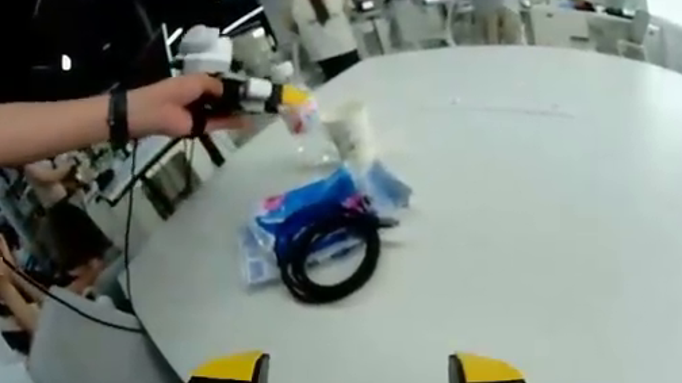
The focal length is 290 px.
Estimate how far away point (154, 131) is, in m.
0.257
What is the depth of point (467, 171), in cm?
33.4
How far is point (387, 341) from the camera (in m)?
0.213
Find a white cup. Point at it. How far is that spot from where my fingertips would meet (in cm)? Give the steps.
Where the fingertips would meet: at (375, 336), depth: about 12.8 cm
White cup: at (345, 122), depth: about 37.0 cm
Ahead = object depth - fingertip depth = 37.0 - 12.8 = 24.2 cm
Right of the fingertips: about -1.9 cm
Down from the fingertips: about -18.6 cm
Total distance = sqrt(ahead^2 + right^2 + down^2) = sqrt(24.2^2 + (-1.9)^2 + (-18.6)^2) = 30.6 cm
